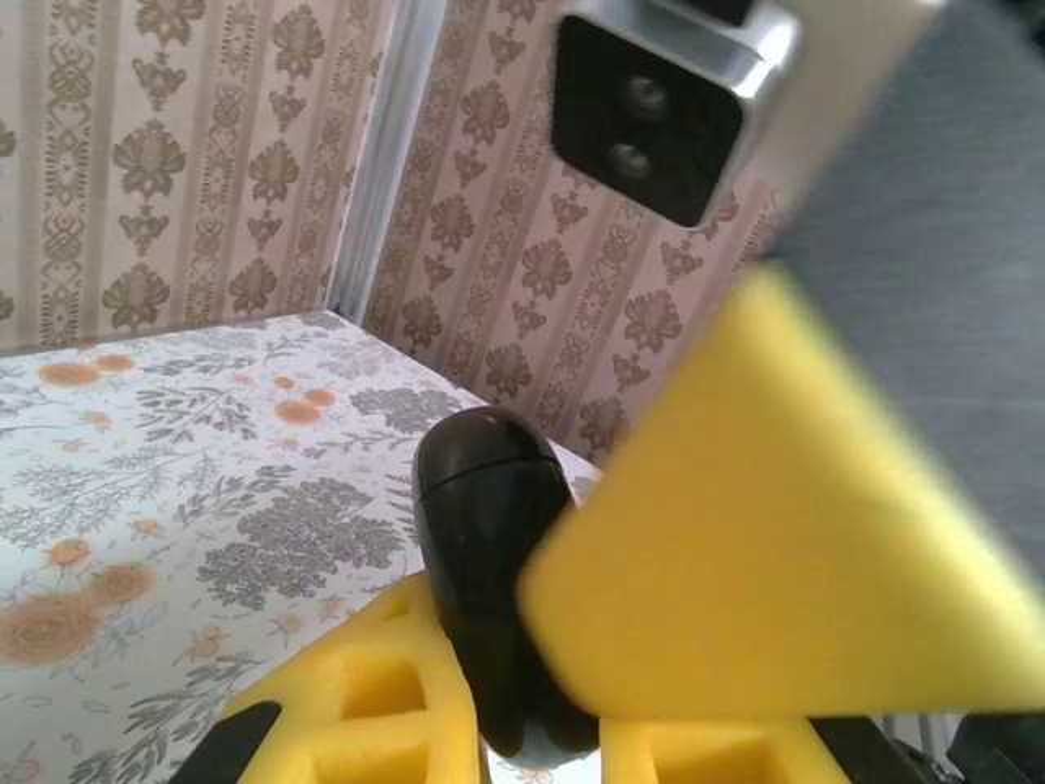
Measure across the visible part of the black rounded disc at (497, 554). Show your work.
Physical size: about 4.2 cm
Edges: (482, 406), (519, 751)
Size in pixels = sqrt((519 - 482)^2 + (751 - 406)^2) = 347 px
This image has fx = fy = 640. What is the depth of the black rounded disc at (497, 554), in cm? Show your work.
Depth = focal length * physical size / size in pixels = 640 * 4.2 / 347 = 7.7 cm
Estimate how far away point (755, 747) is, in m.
0.06
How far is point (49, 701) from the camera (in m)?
0.30
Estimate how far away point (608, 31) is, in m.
0.11
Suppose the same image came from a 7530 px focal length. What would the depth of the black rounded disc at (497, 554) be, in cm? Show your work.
Depth = focal length * physical size / size in pixels = 7530 * 4.2 / 347 = 91.1 cm
